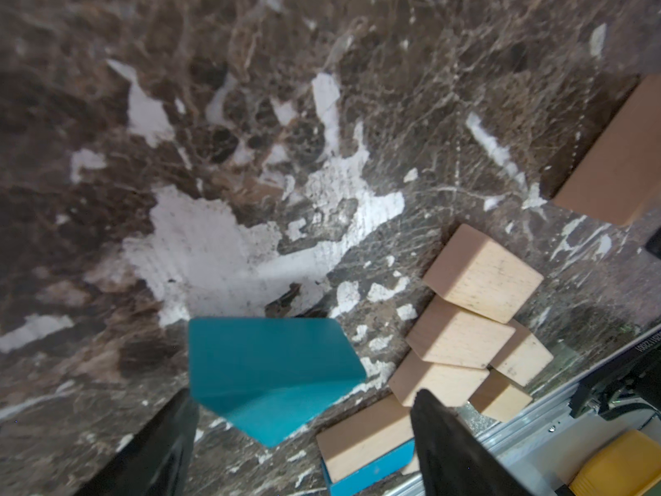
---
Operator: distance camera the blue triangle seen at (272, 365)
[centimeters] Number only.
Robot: 8.4
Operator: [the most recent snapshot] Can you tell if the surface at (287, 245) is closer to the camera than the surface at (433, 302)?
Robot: Yes
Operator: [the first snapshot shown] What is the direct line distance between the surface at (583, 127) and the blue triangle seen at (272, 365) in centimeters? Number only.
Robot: 15.9
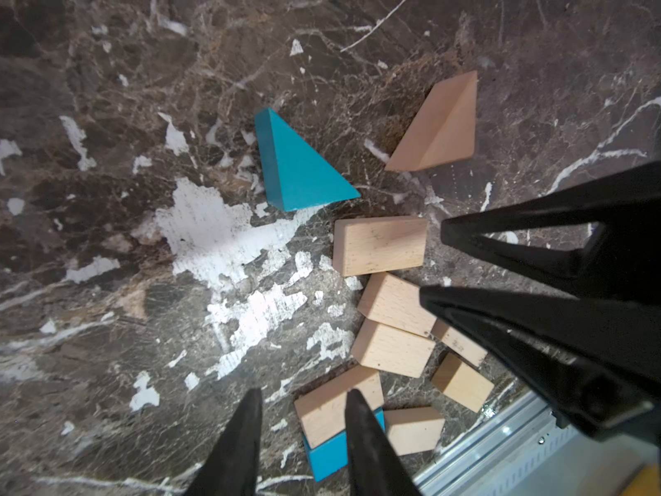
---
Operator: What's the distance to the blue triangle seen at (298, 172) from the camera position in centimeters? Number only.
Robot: 12.0
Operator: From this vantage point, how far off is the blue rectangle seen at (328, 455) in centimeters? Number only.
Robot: 19.3
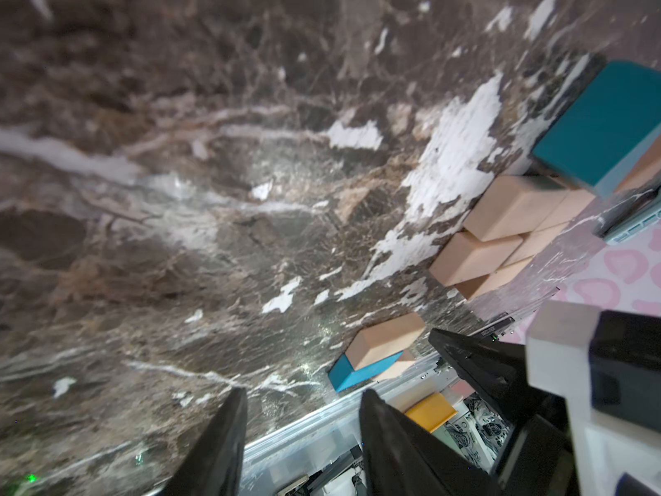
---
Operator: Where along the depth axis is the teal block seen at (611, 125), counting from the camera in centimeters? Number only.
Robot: 12.8
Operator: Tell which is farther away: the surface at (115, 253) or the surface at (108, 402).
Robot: surface at (108, 402)
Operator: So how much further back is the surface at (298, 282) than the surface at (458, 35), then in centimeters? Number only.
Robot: 3.8
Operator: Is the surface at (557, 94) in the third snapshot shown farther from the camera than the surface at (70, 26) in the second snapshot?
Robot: Yes
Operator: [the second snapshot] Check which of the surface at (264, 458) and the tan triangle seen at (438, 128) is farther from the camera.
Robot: surface at (264, 458)
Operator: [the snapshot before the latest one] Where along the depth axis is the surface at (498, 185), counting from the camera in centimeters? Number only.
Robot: 22.6
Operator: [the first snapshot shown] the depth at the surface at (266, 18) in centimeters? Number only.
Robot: 6.4
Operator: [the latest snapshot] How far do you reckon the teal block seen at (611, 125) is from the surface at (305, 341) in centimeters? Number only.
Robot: 16.8
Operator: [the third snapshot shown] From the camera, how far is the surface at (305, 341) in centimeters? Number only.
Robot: 16.1
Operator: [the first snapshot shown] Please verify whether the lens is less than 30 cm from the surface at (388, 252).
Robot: Yes
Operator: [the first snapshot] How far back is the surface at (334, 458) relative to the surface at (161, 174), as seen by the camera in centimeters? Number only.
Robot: 8.1
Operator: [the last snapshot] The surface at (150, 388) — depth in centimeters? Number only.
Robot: 11.2
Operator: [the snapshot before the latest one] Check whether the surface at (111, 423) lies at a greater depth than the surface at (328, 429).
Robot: No
